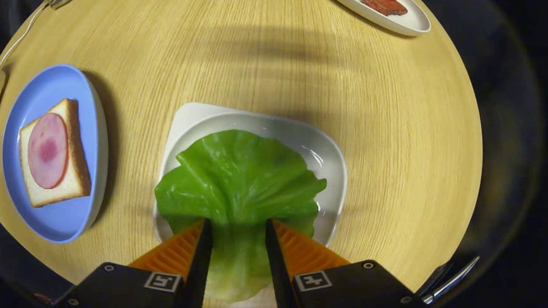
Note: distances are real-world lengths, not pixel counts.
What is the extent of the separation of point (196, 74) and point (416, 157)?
9.68 inches

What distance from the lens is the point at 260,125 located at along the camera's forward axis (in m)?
0.159

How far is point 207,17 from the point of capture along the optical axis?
0.562 feet

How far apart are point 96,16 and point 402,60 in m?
0.440

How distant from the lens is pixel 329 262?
3.61 inches

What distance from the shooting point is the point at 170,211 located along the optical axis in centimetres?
14.0

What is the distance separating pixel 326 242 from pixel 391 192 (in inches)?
3.32

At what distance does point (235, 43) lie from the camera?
0.172 metres

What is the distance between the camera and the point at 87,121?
131 mm

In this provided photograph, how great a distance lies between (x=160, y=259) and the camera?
0.083m

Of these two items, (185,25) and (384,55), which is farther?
(384,55)

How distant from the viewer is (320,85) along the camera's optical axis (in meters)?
0.179

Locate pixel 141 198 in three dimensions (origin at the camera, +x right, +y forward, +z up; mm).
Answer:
(-109, 146, -46)

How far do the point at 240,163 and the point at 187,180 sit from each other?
4.3cm

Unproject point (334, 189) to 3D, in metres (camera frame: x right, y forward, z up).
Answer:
(0.050, 0.163, -0.034)

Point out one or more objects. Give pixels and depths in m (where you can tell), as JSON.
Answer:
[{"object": "light wooden round table", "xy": [240, 62], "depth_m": 0.171}, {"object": "white rounded-square tray", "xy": [329, 158], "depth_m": 0.165}, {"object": "round pink ham slice", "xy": [47, 149]}]

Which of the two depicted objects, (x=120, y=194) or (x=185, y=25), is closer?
(x=120, y=194)

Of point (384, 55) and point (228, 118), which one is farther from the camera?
point (384, 55)
